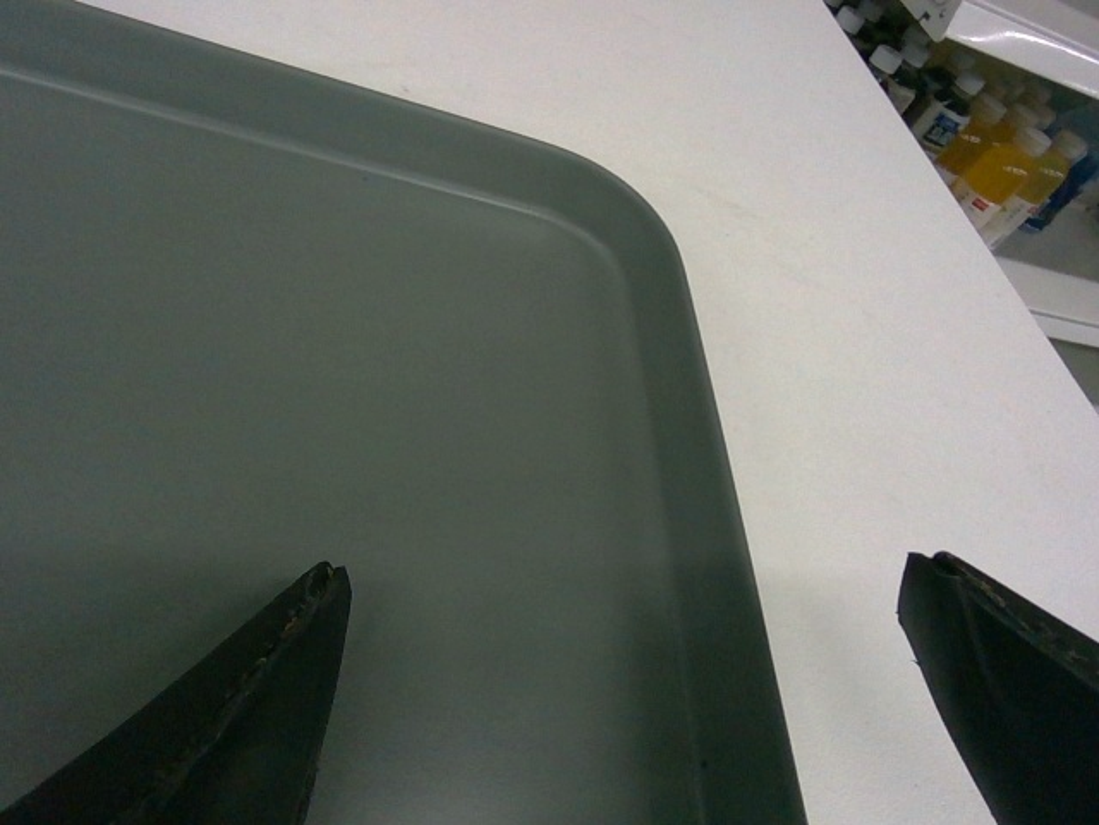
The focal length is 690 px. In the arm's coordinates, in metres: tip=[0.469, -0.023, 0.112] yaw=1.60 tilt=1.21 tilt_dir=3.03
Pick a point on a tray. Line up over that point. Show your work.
Tray: at (321, 318)
Going straight down, the gripper lands at: (554, 646)
Gap right in the image ≈ -0.055 m
Gap up in the image ≈ 0.064 m
Image right, in the arm's axes = (cos(yaw), sin(yaw)) = (cos(1.60), sin(1.60)) = (-0.029, 1.000)
Image up, in the arm's axes = (-sin(yaw), cos(yaw)) = (-1.000, -0.029)
Move = gap right × image right + gap up × image up = -0.055 × (-0.029, 1.000) + 0.064 × (-1.000, -0.029) = (-0.062, -0.057) m
Target = tip + move = (0.469, -0.023) + (-0.062, -0.057) = (0.407, -0.080) m
Length of the move = √((-0.062)² + (-0.057)²) = 0.084 m
Lined up to begin with (within 0.02 m)? 0.084 ≥ 0.02, so no
